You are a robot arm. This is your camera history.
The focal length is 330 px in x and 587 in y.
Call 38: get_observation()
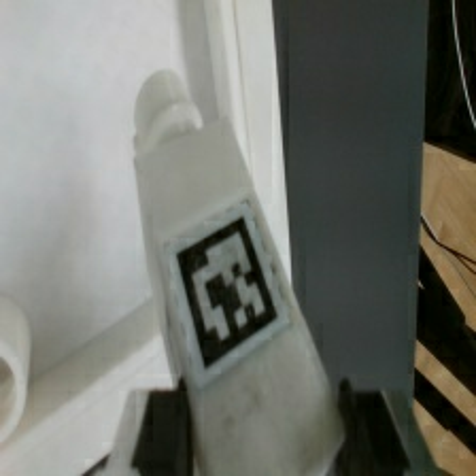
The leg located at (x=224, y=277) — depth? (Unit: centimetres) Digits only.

8.3

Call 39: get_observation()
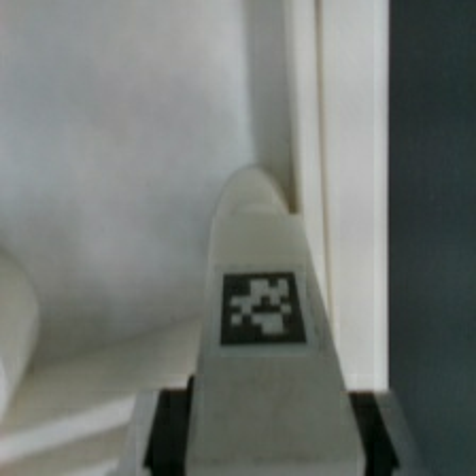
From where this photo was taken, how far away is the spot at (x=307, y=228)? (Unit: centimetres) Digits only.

12.0

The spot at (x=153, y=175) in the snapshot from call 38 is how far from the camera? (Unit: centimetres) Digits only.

9.2

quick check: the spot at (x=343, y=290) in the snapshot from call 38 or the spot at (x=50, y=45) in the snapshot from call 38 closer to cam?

spot at (x=50, y=45) in the snapshot from call 38

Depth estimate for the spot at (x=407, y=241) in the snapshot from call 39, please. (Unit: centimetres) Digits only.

15.3

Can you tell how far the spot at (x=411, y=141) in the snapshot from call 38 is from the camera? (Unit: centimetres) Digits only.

28.9

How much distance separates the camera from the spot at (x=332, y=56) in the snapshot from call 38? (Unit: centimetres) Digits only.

23.5

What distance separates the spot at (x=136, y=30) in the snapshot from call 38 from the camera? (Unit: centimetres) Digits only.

17.5

